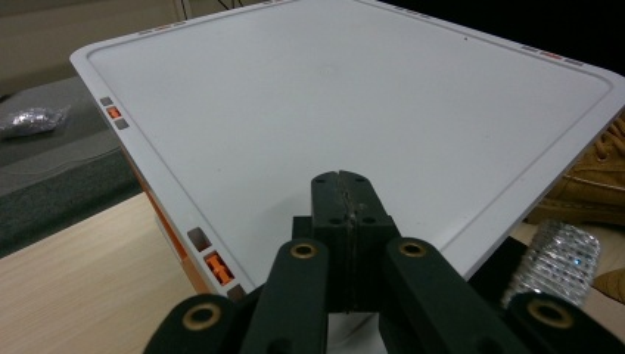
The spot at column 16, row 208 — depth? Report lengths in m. 1.131 m
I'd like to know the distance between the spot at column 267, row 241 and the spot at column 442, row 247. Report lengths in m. 0.056 m
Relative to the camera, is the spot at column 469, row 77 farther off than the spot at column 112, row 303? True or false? false
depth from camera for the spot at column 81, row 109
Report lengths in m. 1.595 m
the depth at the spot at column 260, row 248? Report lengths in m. 0.103 m
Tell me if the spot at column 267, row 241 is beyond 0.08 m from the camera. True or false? true
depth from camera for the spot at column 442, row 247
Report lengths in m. 0.100 m
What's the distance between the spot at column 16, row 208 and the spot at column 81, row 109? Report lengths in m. 0.655 m
